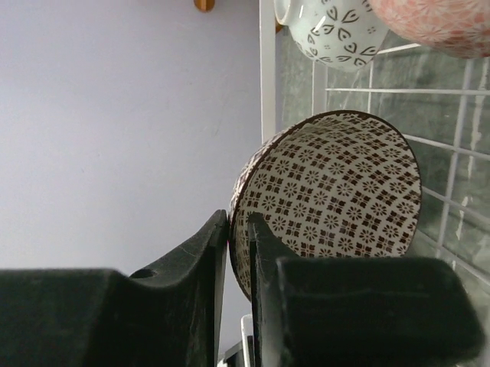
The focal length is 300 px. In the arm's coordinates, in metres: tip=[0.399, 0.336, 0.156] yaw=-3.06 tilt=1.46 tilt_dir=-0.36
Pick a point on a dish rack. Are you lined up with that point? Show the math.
Dish rack: pixel (431, 242)
Spot straight below the gripper: (244, 215)
Gap right in the image ≈ -0.040 m, ignoring height (the point only appears right of the landing spot because of the viewpoint)
Gap up in the image ≈ -0.060 m
Image right, in the arm's axes = (cos(yaw), sin(yaw)) = (cos(-3.06), sin(-3.06)) = (-0.997, -0.082)
Image up, in the arm's axes = (-sin(yaw), cos(yaw)) = (0.082, -0.997)
Move = gap right × image right + gap up × image up = -0.040 × (-0.997, -0.082) + (-0.060) × (0.082, -0.997) = (0.035, 0.063) m
New position = tip + move = (0.399, 0.336) + (0.035, 0.063) = (0.434, 0.399) m
Distance to move = √(0.035² + 0.063²) = 0.072 m
Lined up (within 0.02 m)? 0.072 ≥ 0.02, so no
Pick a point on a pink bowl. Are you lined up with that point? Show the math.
Pink bowl: pixel (453, 27)
Spot straight below the gripper: (244, 215)
Gap right in the image ≈ 0.015 m
Gap up in the image ≈ 0.084 m
Image right, in the arm's axes = (cos(yaw), sin(yaw)) = (cos(-3.06), sin(-3.06)) = (-0.997, -0.082)
Image up, in the arm's axes = (-sin(yaw), cos(yaw)) = (0.082, -0.997)
Move = gap right × image right + gap up × image up = 0.015 × (-0.997, -0.082) + 0.084 × (0.082, -0.997) = (-0.008, -0.085) m
New position = tip + move = (0.399, 0.336) + (-0.008, -0.085) = (0.391, 0.251) m
Distance to move = √((-0.008)² + (-0.085)²) = 0.085 m
Lined up (within 0.02 m)? 0.085 ≥ 0.02, so no
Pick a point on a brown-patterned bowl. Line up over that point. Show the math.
Brown-patterned bowl: pixel (334, 186)
Spot straight below the gripper: (244, 215)
Gap right in the image ≈ -0.031 m, ignoring height (the point only appears right of the landing spot because of the viewpoint)
Gap up in the image ≈ -0.003 m
Image right, in the arm's axes = (cos(yaw), sin(yaw)) = (cos(-3.06), sin(-3.06)) = (-0.997, -0.082)
Image up, in the arm's axes = (-sin(yaw), cos(yaw)) = (0.082, -0.997)
Move = gap right × image right + gap up × image up = -0.031 × (-0.997, -0.082) + (-0.003) × (0.082, -0.997) = (0.031, 0.006) m
New position = tip + move = (0.399, 0.336) + (0.031, 0.006) = (0.430, 0.342) m
Distance to move = √(0.031² + 0.006²) = 0.032 m
Already lined up (within 0.02 m)? 0.032 ≥ 0.02, so no
